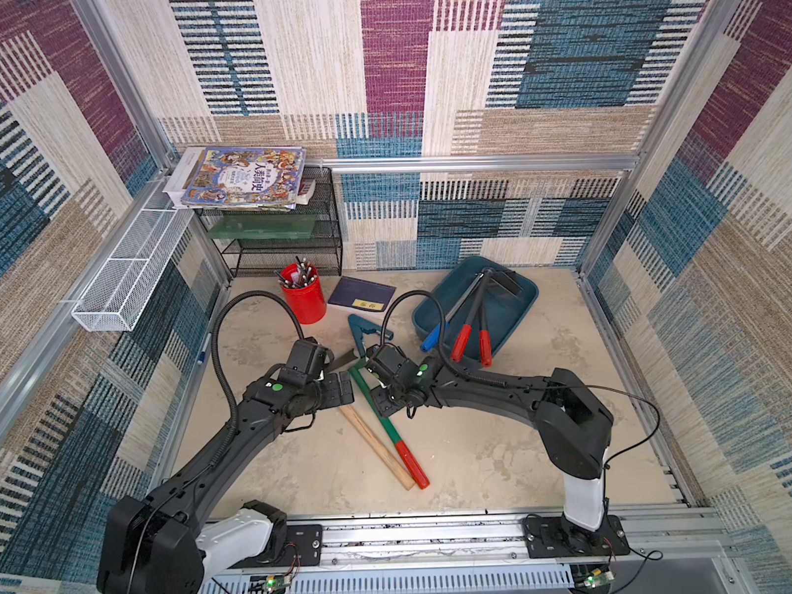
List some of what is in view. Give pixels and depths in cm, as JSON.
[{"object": "green tray on shelf", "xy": [307, 223], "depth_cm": 103.7}, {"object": "black wire mesh shelf", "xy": [325, 236], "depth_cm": 97.7}, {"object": "dark blue notebook", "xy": [354, 297], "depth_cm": 115.8}]
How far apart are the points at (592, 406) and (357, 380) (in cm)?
57.7
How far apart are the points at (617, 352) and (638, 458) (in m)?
0.327
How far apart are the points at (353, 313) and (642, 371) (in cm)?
81.0
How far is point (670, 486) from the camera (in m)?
0.831
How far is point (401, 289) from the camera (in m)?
1.199
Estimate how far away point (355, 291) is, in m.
1.190
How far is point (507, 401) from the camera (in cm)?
53.5
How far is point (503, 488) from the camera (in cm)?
82.3
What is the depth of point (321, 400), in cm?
71.4
